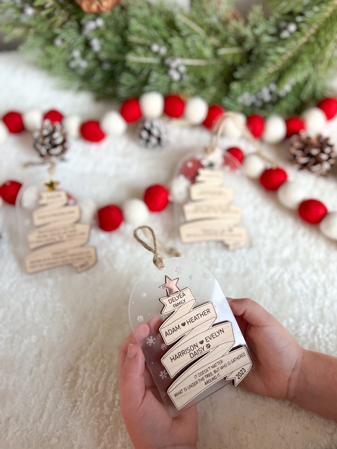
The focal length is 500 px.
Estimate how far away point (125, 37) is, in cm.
48.7
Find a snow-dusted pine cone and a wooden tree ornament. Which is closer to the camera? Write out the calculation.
Snow-dusted pine cone: at (50, 139), depth ~ 46.8 cm
Wooden tree ornament: at (197, 345), depth ~ 34.8 cm
Compare the depths: 34.8 < 46.8
Closer to the camera: wooden tree ornament
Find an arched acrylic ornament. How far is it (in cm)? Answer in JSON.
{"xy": [188, 332], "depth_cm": 34.7}
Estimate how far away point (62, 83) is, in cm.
53.2
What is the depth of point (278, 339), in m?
0.364
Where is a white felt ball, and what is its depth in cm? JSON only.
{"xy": [180, 189], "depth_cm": 45.1}
